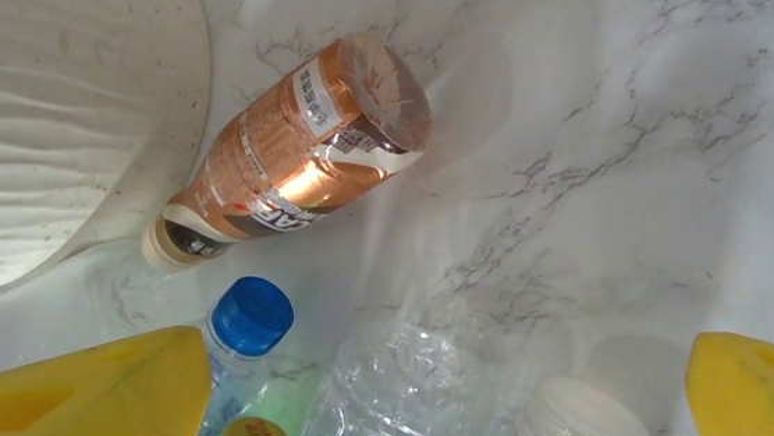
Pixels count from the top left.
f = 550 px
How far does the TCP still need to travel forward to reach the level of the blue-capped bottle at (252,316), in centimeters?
11.2
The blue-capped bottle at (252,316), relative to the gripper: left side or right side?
left
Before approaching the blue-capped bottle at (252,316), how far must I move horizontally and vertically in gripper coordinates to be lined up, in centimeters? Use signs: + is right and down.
(-8.4, 9.1)
